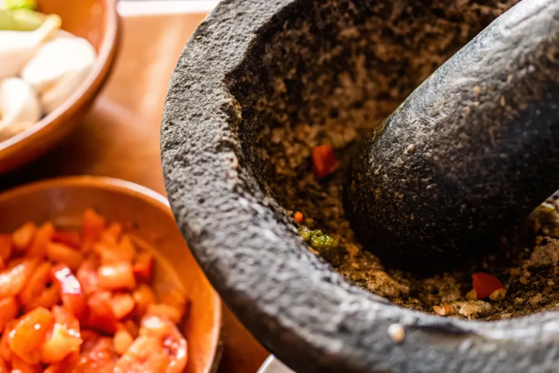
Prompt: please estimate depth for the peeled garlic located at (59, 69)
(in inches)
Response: Somewhere near 11.2 in.

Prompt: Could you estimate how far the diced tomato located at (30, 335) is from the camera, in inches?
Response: Around 9.5 in.

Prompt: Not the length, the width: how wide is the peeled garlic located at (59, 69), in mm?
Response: It measures about 20 mm.

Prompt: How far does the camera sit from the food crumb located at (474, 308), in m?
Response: Maybe 0.210 m.

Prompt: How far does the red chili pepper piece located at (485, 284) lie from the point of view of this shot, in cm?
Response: Around 21.8 cm.

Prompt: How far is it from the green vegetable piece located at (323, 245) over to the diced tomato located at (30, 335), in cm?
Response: 10.0 cm or so.

